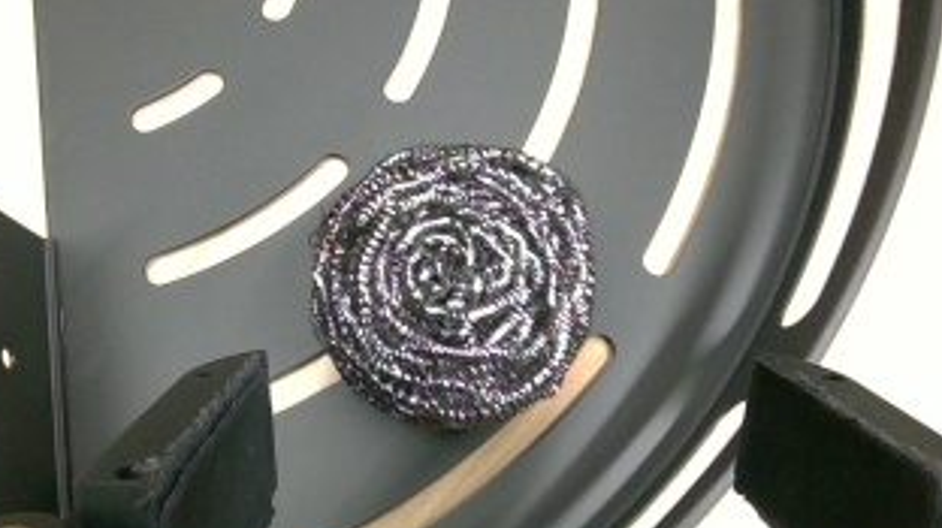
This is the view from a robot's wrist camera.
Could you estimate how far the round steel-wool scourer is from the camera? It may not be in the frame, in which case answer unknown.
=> 0.121 m.
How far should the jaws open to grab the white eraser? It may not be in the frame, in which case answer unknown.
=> unknown
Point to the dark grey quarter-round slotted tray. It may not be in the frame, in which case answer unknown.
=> <747, 170>
